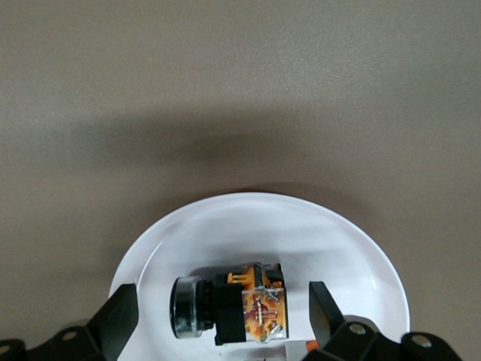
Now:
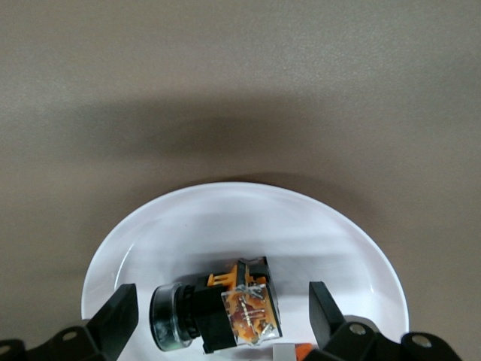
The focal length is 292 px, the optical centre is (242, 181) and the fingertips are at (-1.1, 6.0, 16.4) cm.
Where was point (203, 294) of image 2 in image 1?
[222, 290]
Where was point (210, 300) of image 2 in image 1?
[230, 296]
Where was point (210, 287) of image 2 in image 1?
[229, 285]
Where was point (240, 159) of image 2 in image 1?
[249, 171]
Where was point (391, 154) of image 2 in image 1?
[385, 162]
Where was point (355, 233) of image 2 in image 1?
[357, 234]
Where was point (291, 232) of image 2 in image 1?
[297, 235]
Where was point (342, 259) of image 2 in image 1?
[344, 257]
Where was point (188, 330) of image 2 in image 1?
[204, 322]
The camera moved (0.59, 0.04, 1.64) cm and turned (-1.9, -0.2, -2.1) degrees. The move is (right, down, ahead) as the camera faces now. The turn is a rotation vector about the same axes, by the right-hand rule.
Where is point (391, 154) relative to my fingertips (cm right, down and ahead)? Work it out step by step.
In image 1: (385, 162)
Lens distortion: small
With the camera's turn undone = (385, 162) rotated by (1.9, 0.2, 2.1) degrees = (387, 158)
Parallax in x = 387 - 391 = -4 px, too small to triangulate
Depth ≈ 14.8 cm
Right of the camera ≈ 7.7 cm
Down from the camera ≈ -1.4 cm
Offset = (right, down, depth) - fingertips = (7.7, -1.4, 14.8) - (-1.1, 6.0, 16.4) = (8.8, -7.4, -1.6) cm
Is that point where the fingertips would close? no
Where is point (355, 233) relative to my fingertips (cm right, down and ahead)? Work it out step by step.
In image 1: (357, 234)
Lens distortion: small
With the camera's turn undone = (357, 234) rotated by (1.9, 0.2, 2.1) degrees = (356, 228)
Parallax in y = 228 - 233 = -5 px, too small to triangulate
Depth ≈ 14.7 cm
Right of the camera = (x - centre x) * depth / focal length = (355 - 242) * 14.7 / 292 = 5.7 cm
Down from the camera = (y - centre y) * depth / focal length = (233 - 181) * 14.7 / 292 = 2.6 cm
Offset = (right, down, depth) - fingertips = (5.7, 2.6, 14.7) - (-1.1, 6.0, 16.4) = (6.8, -3.4, -1.7) cm
Is that point where the fingertips would close? no
